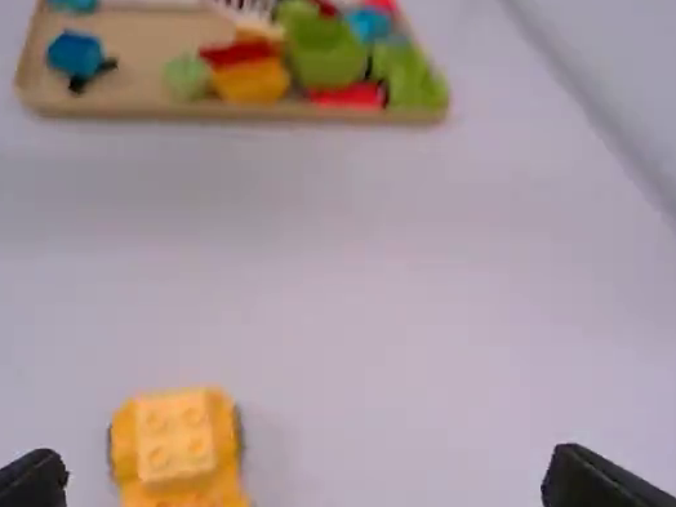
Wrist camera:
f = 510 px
[request] Side offset from my fingertips to the wooden tray @ (132, 90)?
(A) 6 in right
(B) 6 in left
[reply] (B) 6 in left
[request] How far must the end effector move forward until its tips are level with the wooden tray @ (132, 90)?
(A) 158 in
(B) 15 in
(C) 33 in
(D) 72 in
[reply] (B) 15 in
[request] To center the gripper's aim on the wooden tray @ (132, 90), which vertical direction in the camera picture?
(A) down
(B) up
[reply] (B) up
